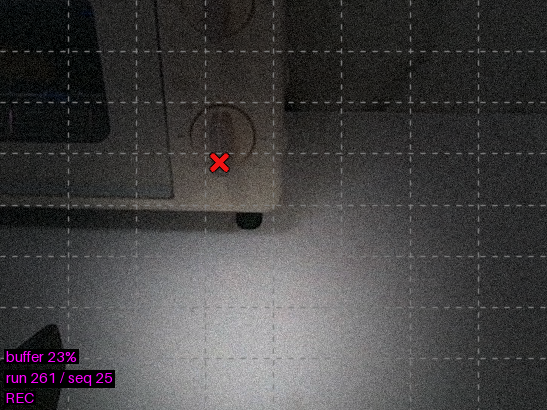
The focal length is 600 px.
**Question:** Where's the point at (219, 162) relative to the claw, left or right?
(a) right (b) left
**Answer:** b

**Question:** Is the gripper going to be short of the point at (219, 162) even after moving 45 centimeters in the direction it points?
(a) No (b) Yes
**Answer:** a

